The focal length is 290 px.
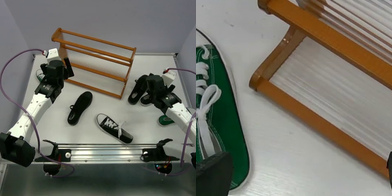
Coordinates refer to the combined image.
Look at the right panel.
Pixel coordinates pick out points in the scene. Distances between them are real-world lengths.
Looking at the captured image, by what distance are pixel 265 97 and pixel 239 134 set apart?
74mm

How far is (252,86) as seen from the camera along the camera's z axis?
1.401 feet

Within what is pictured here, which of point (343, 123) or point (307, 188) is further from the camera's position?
point (343, 123)

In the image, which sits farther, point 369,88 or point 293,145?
point 369,88

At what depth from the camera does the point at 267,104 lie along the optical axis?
1.445 ft

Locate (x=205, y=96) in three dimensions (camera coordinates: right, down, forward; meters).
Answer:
(-0.106, -0.001, 0.360)

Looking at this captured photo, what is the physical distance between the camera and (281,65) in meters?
0.46

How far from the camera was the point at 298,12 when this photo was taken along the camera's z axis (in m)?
0.31

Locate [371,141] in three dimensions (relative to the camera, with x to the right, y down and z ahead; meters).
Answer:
(0.117, 0.065, 0.416)

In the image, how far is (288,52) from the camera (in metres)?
0.46

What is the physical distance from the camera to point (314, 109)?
0.43m

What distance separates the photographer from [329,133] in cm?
40.6

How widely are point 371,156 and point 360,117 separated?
0.220 feet

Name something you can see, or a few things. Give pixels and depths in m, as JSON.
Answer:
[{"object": "green sneaker", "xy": [205, 115], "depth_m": 0.352}]

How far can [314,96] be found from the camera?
0.44m

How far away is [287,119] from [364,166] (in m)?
0.13

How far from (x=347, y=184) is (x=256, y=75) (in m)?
0.20

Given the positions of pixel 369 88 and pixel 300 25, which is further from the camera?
pixel 369 88
